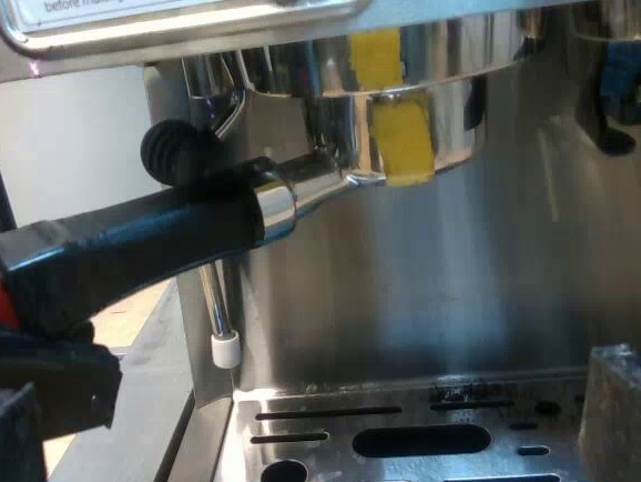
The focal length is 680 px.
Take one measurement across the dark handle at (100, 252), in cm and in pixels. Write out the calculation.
Real size ≈ 7.7 cm
Opposite edges: (8, 294), (250, 186)
Size in pixels = √((250 − 8)² + (294 − 186)²) = 265 px
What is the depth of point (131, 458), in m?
0.31
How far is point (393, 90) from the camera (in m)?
0.19
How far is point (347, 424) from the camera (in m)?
0.30
